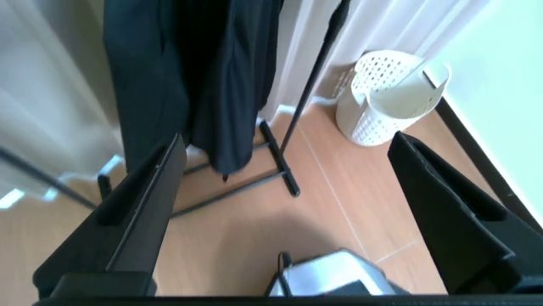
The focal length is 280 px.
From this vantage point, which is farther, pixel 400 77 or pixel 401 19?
pixel 400 77

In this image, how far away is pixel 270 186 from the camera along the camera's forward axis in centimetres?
131.0

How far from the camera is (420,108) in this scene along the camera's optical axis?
4.381 ft

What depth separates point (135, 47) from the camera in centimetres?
31.1

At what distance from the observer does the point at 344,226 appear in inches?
49.85

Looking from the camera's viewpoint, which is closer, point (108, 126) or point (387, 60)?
point (108, 126)

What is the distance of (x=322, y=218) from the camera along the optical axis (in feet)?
4.165

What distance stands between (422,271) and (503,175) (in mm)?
658

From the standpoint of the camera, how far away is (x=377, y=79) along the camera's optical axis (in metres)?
1.433

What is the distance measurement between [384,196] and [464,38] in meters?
0.898

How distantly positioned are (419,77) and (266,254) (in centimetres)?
111.3

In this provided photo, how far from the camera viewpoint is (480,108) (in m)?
1.400

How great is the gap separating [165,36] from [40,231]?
1.201m

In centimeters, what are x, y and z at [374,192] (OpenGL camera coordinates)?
(52.5, -19.4, -136.0)

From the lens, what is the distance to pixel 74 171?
3.781 ft

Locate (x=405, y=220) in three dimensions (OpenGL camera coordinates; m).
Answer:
(0.661, -0.323, -1.316)

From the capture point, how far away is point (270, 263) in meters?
1.150

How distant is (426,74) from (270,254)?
1.123m

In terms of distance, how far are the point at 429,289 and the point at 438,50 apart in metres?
1.097

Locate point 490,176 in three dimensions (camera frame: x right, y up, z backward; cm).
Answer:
(115.4, -12.0, -141.2)

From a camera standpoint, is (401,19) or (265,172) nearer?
(401,19)
